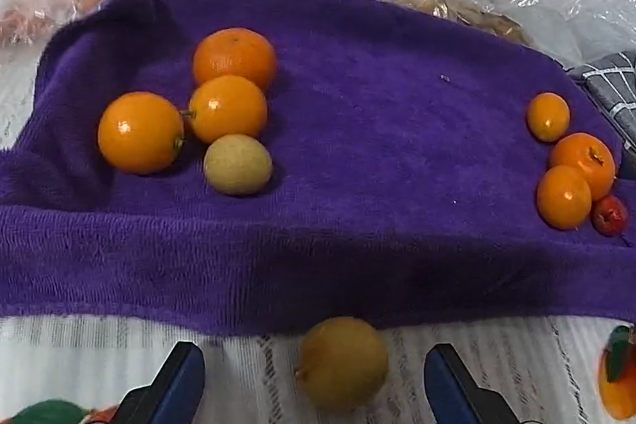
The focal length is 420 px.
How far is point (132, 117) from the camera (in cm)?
13.8
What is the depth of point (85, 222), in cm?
10.0
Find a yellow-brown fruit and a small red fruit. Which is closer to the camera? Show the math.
Yellow-brown fruit: at (342, 361), depth ≈ 11.1 cm
Small red fruit: at (608, 214), depth ≈ 19.5 cm
Compare the depths: 11.1 < 19.5
Answer: yellow-brown fruit
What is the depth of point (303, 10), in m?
0.240
